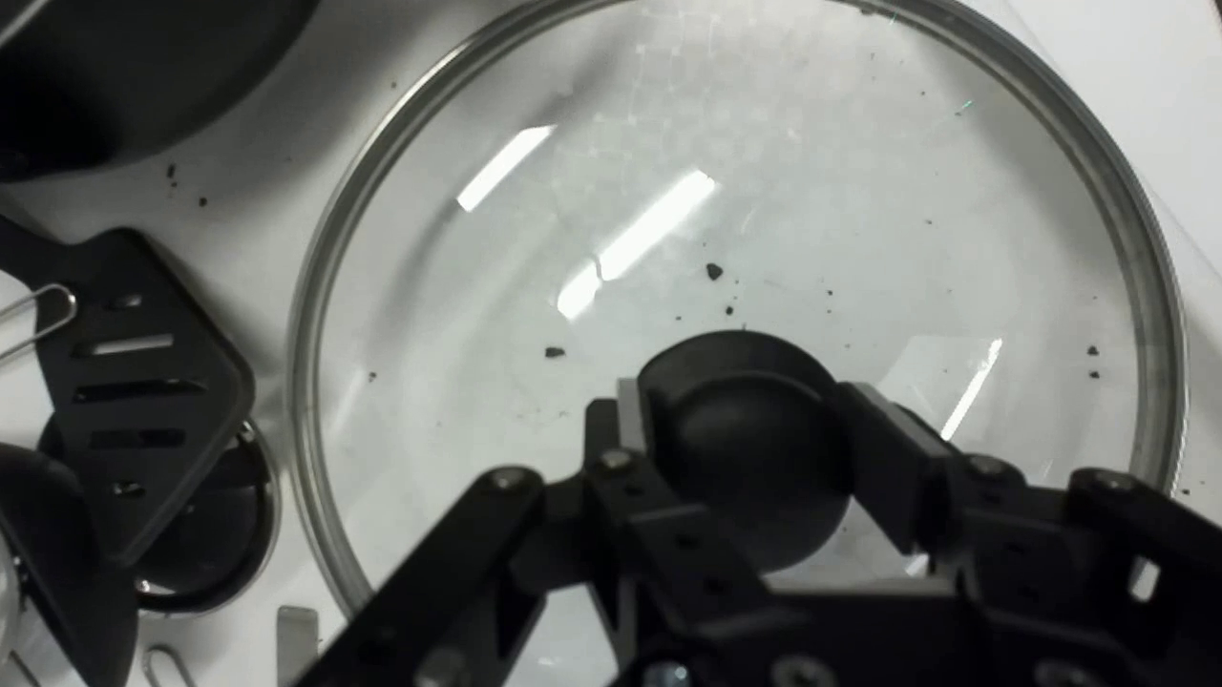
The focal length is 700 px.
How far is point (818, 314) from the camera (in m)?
0.252
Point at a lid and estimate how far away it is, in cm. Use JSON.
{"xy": [816, 173], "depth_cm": 24.6}
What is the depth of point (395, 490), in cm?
27.3
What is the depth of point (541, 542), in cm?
11.5
